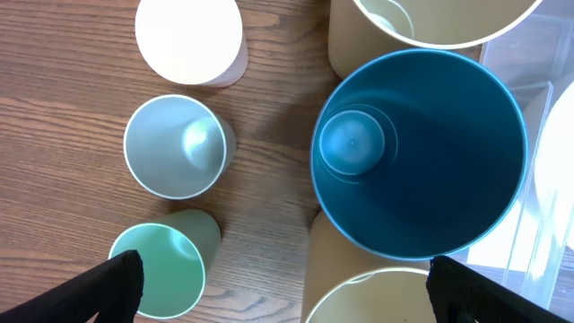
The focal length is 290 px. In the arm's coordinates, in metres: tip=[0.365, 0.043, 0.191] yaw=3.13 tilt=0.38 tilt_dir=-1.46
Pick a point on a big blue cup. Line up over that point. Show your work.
Big blue cup: pixel (419, 152)
Going straight down, the gripper lands at: (296, 180)
Error right in the picture: about 0.092 m
Error up in the picture: about 0.033 m
Picture right, in the arm's axes = (cos(yaw), sin(yaw)) = (cos(3.13), sin(3.13)) = (-1.000, 0.012)
Picture up, in the arm's axes = (-sin(yaw), cos(yaw)) = (-0.012, -1.000)
Move = error right * picture right + error up * picture up = 0.092 * (-1.000, 0.012) + 0.033 * (-0.012, -1.000) = (-0.092, -0.032) m
Target = tip + move = (0.365, 0.043) + (-0.092, -0.032) = (0.273, 0.011) m
Distance to move = sqrt((-0.092)^2 + (-0.032)^2) = 0.097 m
Lined up before moving (within 0.02 m)? 0.097 >= 0.02, so no
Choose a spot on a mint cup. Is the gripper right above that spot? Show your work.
Mint cup: pixel (176, 243)
Going straight down, the gripper lands at: (296, 180)
Error right in the picture: about -0.125 m
Error up in the picture: about -0.069 m
Picture right, in the arm's axes = (cos(yaw), sin(yaw)) = (cos(3.13), sin(3.13)) = (-1.000, 0.012)
Picture up, in the arm's axes = (-sin(yaw), cos(yaw)) = (-0.012, -1.000)
Move = error right * picture right + error up * picture up = -0.125 * (-1.000, 0.012) + (-0.069) * (-0.012, -1.000) = (0.126, 0.068) m
Target = tip + move = (0.365, 0.043) + (0.126, 0.068) = (0.491, 0.111) m
Distance to move = sqrt(0.126^2 + 0.068^2) = 0.143 m
Lined up (within 0.02 m)? 0.143 >= 0.02, so no
